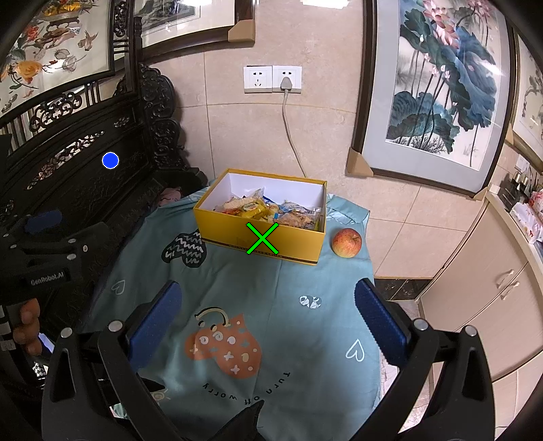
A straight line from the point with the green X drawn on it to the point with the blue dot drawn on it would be 487 millimeters long.
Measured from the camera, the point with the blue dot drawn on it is 448 millimeters away.
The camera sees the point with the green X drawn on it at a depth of 496 millimeters.
